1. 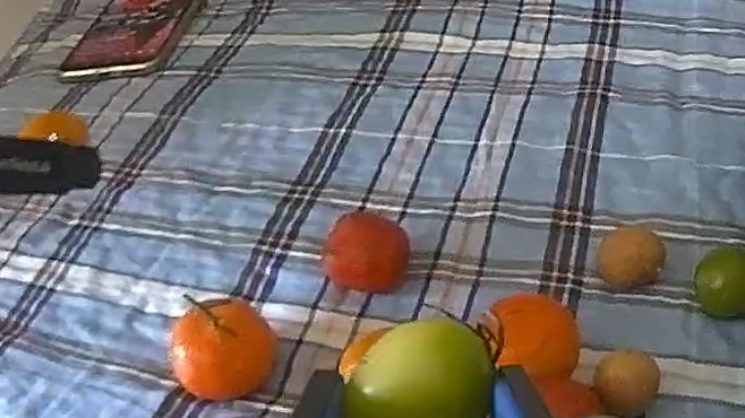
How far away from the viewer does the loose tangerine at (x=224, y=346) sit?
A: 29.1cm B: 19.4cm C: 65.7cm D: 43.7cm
A

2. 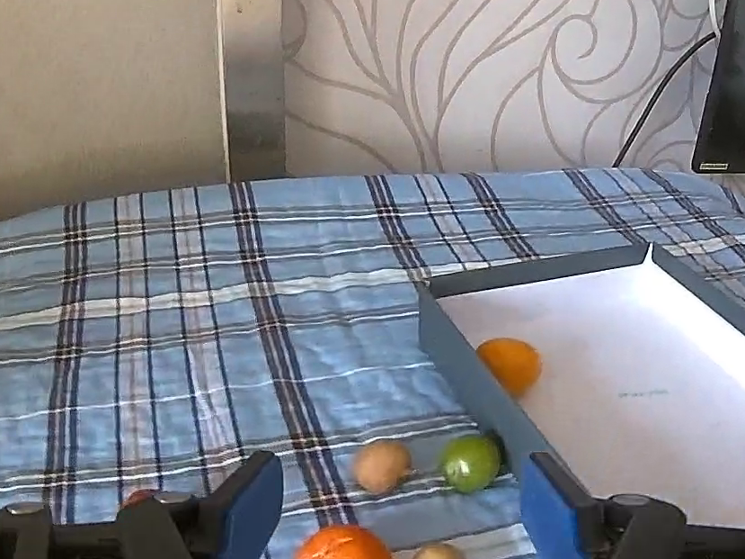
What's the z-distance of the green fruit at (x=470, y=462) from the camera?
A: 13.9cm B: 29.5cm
B

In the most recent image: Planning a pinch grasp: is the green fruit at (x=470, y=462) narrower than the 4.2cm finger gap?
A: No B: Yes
B

